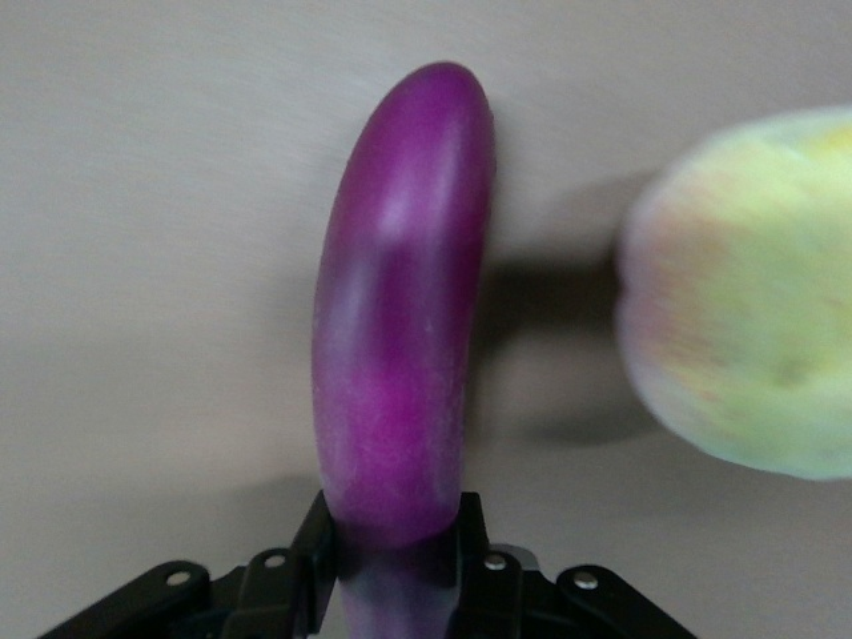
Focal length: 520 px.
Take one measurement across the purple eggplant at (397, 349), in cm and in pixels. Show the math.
Real size ≈ 3.5 cm
Endpoints: (313, 341), (466, 357)
Apparent size = √((466 − 313)² + (357 − 341)²) = 154 px
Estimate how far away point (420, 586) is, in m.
0.128
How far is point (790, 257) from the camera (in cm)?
9.7
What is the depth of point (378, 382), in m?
0.112
